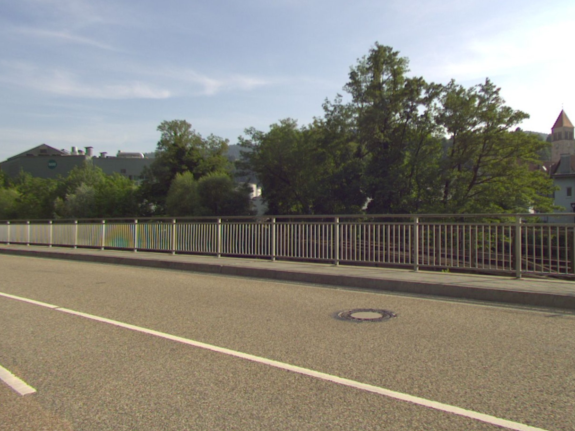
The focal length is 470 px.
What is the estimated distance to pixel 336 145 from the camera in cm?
4458

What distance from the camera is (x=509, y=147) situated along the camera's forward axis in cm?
3789

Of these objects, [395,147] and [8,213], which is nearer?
[395,147]

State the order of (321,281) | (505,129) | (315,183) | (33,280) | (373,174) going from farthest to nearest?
(315,183)
(373,174)
(505,129)
(33,280)
(321,281)

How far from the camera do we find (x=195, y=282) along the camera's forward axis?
35.8ft

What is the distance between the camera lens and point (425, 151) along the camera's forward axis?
42.1m

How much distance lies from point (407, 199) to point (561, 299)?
30810mm

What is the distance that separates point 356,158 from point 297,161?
22.8ft

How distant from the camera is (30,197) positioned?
257ft

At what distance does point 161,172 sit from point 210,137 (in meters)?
7.71

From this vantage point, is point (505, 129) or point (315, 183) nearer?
point (505, 129)

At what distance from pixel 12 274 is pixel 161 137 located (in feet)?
172

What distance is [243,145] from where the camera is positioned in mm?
46078

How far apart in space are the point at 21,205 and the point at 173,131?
3711 cm

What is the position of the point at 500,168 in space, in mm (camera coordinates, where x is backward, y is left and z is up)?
(-35121, -16418, 3554)

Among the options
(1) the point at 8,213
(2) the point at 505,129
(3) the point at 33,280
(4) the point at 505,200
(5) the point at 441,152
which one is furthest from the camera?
(1) the point at 8,213

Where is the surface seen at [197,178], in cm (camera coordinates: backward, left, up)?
(-6048, 1120, 456)

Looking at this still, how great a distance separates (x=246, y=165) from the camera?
45.8m

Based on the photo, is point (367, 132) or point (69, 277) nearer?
point (69, 277)

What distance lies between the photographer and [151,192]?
63.7 meters

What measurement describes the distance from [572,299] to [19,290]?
34.6ft

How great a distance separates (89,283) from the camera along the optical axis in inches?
437

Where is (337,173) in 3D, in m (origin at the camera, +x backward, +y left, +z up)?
(-46.03, -4.94, 4.04)
